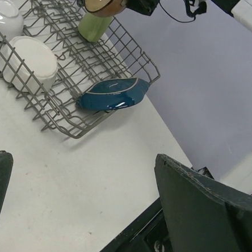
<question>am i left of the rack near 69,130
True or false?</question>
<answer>false</answer>
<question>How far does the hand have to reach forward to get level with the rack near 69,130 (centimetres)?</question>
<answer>Around 24.6 centimetres forward.</answer>
